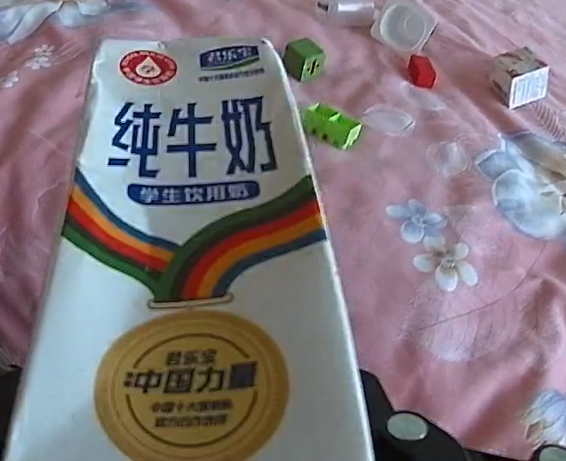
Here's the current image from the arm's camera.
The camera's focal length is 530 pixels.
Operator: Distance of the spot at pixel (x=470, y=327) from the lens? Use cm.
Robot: I'd say 33.9 cm.
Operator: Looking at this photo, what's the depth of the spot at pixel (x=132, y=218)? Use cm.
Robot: That's 9.3 cm.
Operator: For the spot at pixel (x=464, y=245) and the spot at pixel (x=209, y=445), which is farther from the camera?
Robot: The spot at pixel (x=464, y=245) sits farther back.
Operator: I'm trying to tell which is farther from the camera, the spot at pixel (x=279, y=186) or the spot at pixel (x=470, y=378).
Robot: The spot at pixel (x=470, y=378) is the farther one.
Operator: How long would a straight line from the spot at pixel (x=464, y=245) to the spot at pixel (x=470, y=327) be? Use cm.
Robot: approx 6.6 cm
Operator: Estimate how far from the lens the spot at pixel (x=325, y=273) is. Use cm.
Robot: Looks like 8.7 cm.
